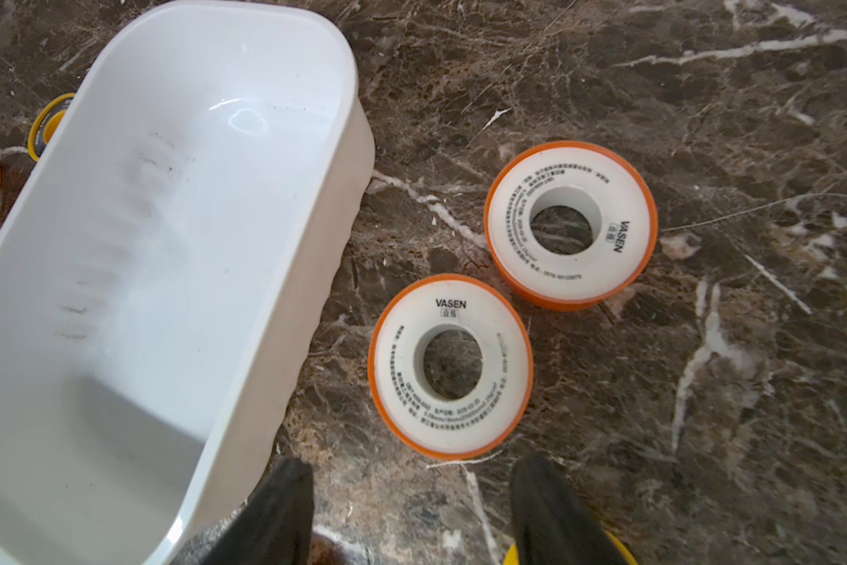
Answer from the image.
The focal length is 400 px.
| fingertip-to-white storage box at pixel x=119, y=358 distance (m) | 0.226 |
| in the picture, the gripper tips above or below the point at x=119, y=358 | below |
